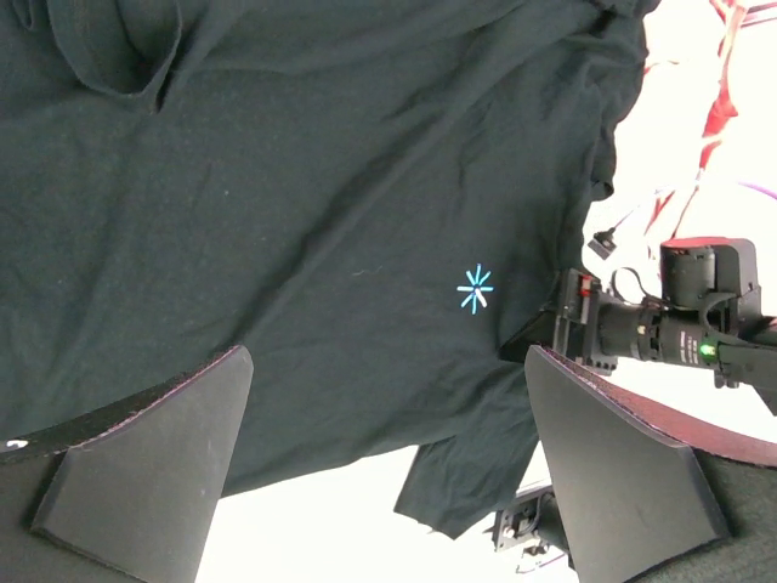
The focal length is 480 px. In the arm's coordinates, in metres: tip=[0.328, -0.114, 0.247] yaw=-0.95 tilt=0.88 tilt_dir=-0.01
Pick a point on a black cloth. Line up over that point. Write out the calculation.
Black cloth: pixel (284, 179)
Spot straight below the gripper: (197, 265)
Gap right in the picture ≈ 0.069 m
Gap up in the picture ≈ 0.060 m
Picture right, in the arm's axes = (cos(yaw), sin(yaw)) = (cos(-0.95), sin(-0.95)) = (0.582, -0.813)
Picture up, in the arm's axes = (-sin(yaw), cos(yaw)) = (0.813, 0.582)
Move = gap right × picture right + gap up × picture up = 0.069 × (0.582, -0.813) + 0.060 × (0.813, 0.582) = (0.089, -0.021) m
New position = tip + move = (0.328, -0.114) + (0.089, -0.021) = (0.417, -0.135) m
Length of the move = √(0.089² + (-0.021)²) = 0.091 m
Lined up before moving (within 0.02 m)? 0.091 ≥ 0.02, so no
